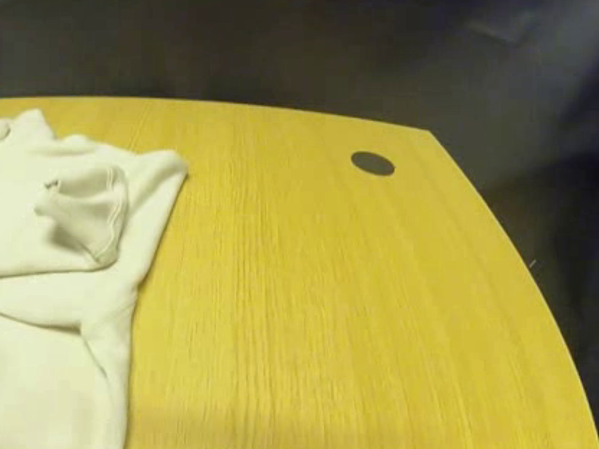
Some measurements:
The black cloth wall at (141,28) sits 22 in from the camera.
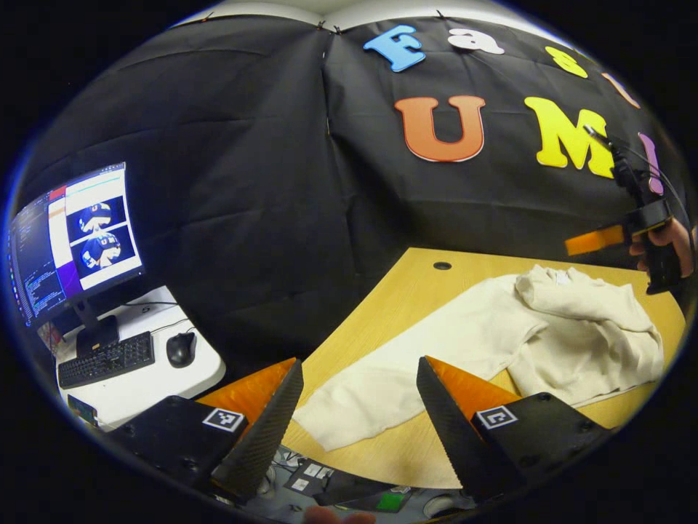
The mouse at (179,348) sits 12 in from the camera.
